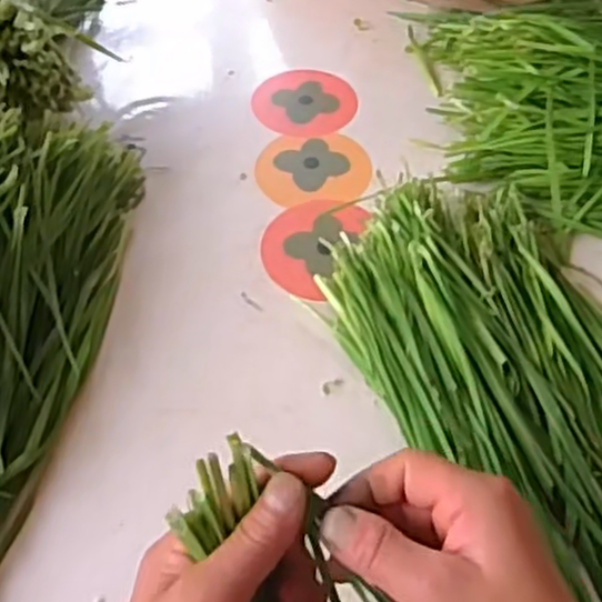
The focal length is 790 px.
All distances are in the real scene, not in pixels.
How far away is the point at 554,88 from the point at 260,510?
0.436 m

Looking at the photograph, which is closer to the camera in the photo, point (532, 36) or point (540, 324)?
point (540, 324)

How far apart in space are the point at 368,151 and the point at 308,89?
10.4 cm

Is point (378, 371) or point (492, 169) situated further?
point (492, 169)

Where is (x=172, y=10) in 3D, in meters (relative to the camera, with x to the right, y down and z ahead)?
(-0.134, -0.302, 0.807)

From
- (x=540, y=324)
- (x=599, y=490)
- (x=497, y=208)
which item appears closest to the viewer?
(x=599, y=490)

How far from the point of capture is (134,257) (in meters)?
0.586

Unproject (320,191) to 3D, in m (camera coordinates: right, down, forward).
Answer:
(0.016, -0.088, 0.627)

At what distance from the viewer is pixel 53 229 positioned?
558 mm

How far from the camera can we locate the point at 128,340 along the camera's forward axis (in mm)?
540

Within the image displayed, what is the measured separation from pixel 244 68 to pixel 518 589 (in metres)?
0.556

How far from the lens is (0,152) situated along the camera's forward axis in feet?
1.834

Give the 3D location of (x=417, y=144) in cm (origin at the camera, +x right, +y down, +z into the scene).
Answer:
(9.8, -13.2, 65.1)

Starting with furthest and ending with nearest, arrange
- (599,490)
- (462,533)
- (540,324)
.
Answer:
1. (540,324)
2. (599,490)
3. (462,533)

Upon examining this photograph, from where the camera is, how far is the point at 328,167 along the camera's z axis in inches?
25.39

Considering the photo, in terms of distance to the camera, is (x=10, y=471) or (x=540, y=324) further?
(x=540, y=324)

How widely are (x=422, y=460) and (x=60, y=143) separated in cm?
37.8

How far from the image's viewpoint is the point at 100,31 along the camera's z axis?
0.781m

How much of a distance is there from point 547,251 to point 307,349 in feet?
0.652

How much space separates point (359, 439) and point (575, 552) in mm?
138

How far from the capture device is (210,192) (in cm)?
63.1

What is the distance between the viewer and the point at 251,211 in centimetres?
61.6

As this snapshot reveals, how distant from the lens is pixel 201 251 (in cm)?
59.1
